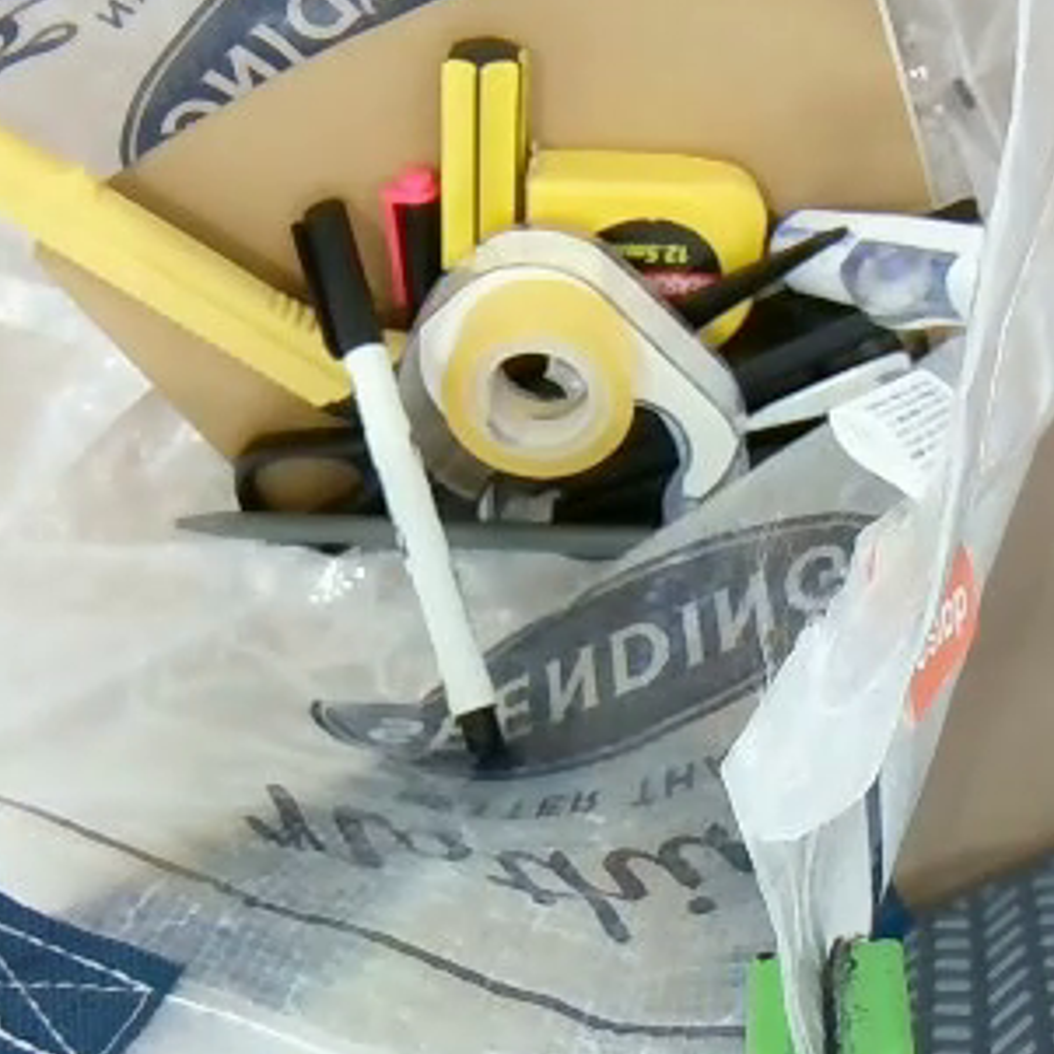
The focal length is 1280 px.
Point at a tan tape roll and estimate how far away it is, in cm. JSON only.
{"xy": [555, 320], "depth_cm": 28.7}
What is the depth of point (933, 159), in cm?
29.5
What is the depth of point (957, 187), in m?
0.296
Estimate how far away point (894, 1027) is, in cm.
12.2
